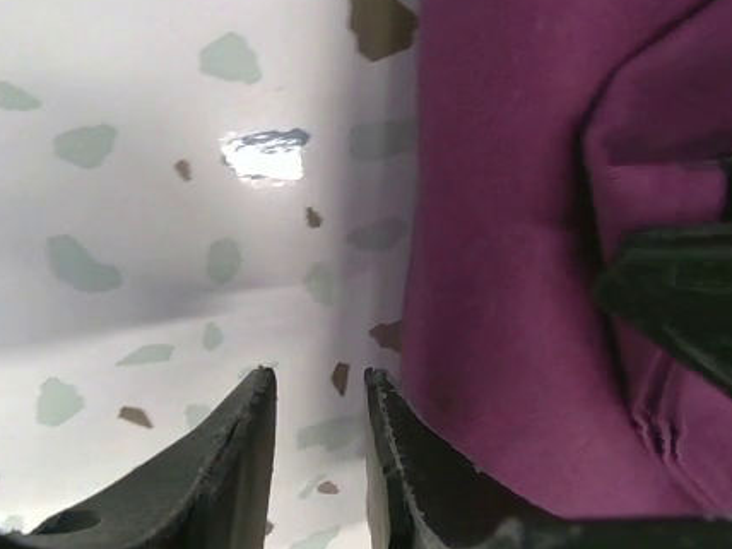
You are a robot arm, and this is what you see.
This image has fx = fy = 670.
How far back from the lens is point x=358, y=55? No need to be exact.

147 millimetres.

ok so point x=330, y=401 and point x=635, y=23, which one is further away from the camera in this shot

Point x=330, y=401.

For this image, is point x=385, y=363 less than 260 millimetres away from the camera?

Yes.

